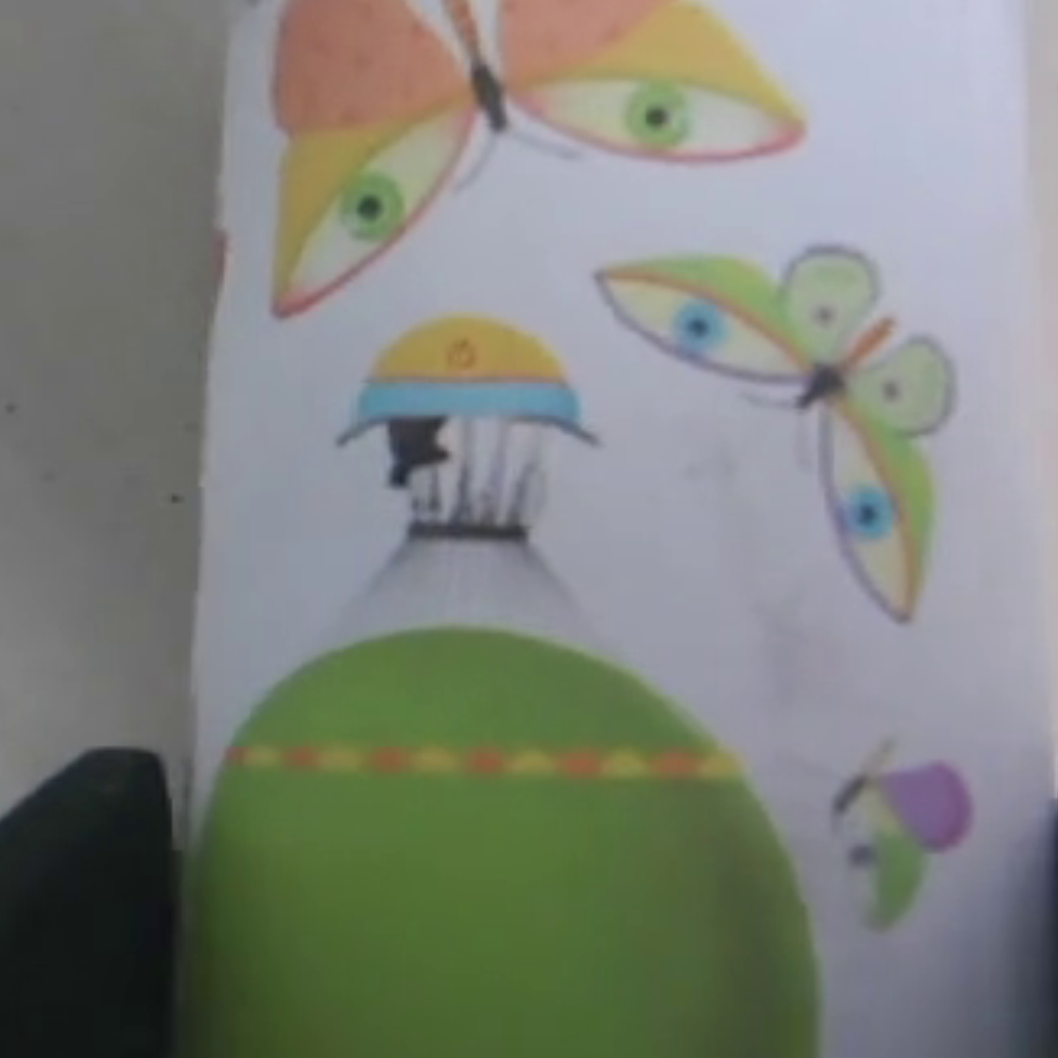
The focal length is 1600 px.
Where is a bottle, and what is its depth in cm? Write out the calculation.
Position in the image: (615, 358)
Edge pixels: (206, 504), (1030, 504)
Size in the image = 1030 − 206 = 824 px
Real size ≈ 5.7 cm
Distance from the camera = focal length × real size ÷ size in the image = 1600 × 5.7 ÷ 824 = 11.1 cm
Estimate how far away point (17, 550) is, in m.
0.163
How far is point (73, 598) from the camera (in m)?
0.163
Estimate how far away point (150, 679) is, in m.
0.162
